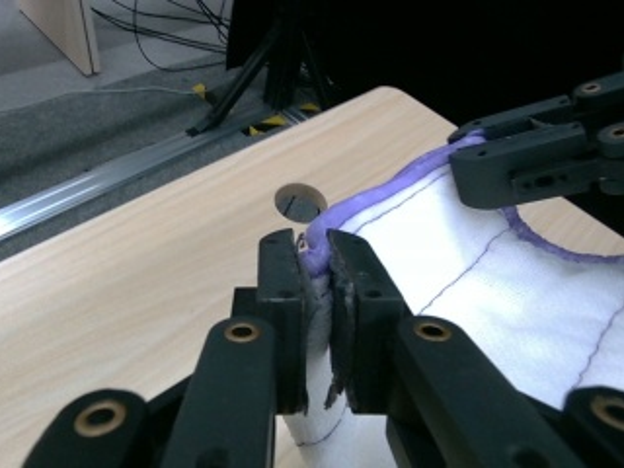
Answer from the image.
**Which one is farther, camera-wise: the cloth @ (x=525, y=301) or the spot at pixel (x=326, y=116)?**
The spot at pixel (x=326, y=116).

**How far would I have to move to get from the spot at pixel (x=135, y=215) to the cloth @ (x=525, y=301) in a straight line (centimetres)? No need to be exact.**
28 centimetres.

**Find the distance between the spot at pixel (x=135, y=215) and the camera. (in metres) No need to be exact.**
0.33 metres.

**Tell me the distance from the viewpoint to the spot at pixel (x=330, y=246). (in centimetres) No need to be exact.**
10 centimetres.

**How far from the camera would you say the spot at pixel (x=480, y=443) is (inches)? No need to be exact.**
2 inches.

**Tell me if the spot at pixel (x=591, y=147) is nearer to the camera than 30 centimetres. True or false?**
True.

